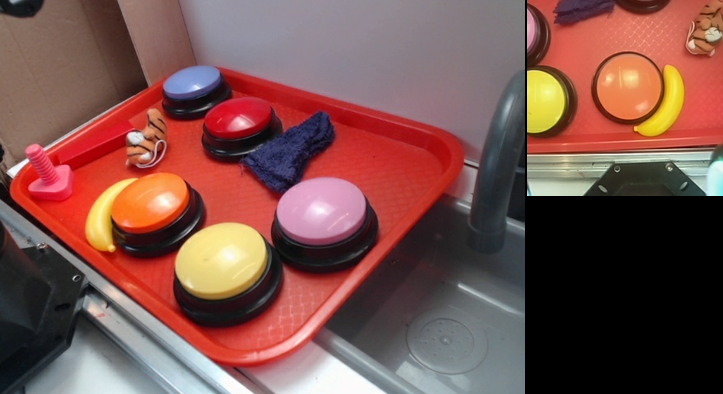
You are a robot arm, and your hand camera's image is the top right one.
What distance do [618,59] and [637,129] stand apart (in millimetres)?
88

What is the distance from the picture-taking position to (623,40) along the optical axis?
29.8cm

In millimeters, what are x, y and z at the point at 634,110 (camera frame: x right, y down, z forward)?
(11, 14, 267)

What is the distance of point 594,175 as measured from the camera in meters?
0.29

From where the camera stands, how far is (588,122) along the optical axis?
0.29 metres

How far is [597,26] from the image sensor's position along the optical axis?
298mm

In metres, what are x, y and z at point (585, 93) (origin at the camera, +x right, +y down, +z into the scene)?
(-0.050, -0.006, 0.296)

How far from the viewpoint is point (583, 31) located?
0.975 ft

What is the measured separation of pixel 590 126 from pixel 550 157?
61 mm

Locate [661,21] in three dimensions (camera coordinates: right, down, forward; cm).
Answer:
(4.7, -9.9, 30.1)

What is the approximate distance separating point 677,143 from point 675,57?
10.8cm

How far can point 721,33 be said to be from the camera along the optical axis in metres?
0.27

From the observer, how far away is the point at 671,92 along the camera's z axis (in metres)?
0.28

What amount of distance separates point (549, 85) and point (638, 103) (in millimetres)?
103

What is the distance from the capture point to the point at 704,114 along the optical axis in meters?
0.30

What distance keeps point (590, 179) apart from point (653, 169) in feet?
0.26

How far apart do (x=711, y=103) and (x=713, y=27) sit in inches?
3.69

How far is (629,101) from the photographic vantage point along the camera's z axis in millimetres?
265
